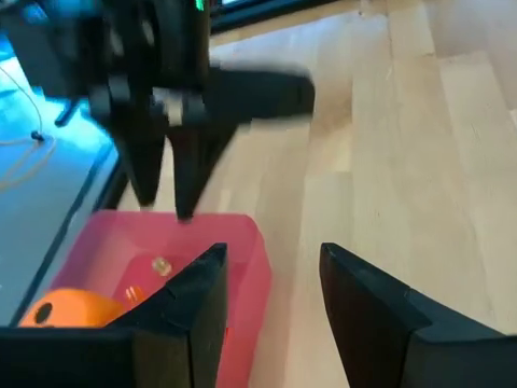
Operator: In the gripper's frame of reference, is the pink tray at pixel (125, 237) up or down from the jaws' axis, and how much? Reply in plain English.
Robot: The up/down move of the end effector in its own frame that lines it up with the pink tray at pixel (125, 237) is 0.111 m down.
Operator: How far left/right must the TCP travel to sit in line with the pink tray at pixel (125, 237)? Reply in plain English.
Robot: The lateral offset of the pink tray at pixel (125, 237) from the gripper fingertips is 0.131 m left.
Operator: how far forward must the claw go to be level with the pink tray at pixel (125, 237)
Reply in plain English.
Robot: The approach depth from the fingertips to the pink tray at pixel (125, 237) is about 0.237 m.
